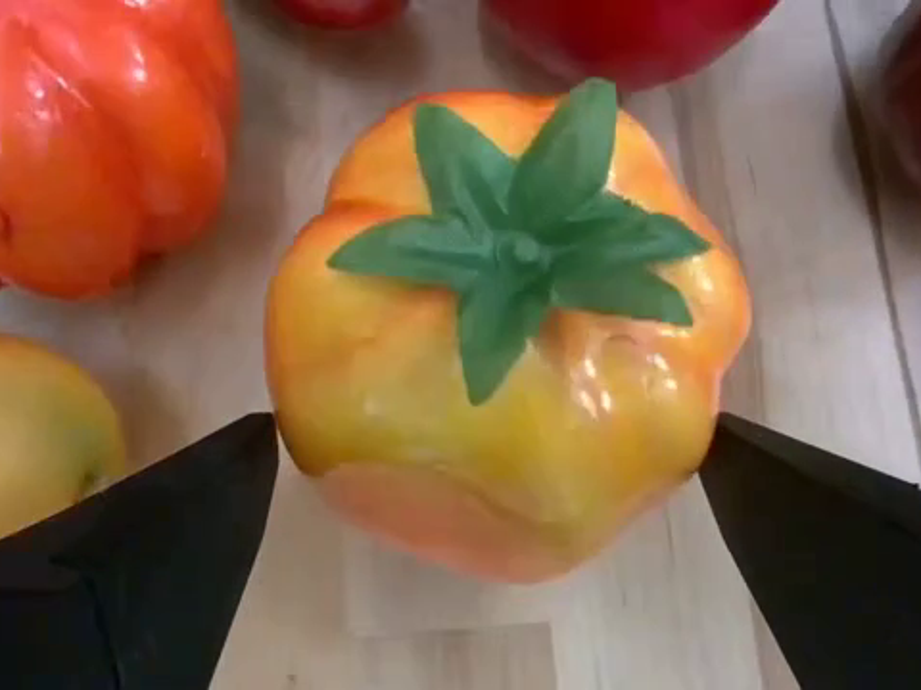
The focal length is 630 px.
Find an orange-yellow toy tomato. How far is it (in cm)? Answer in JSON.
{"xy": [509, 299], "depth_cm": 7.7}
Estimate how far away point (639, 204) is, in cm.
9.0
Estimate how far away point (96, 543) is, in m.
0.06
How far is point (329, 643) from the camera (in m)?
0.13
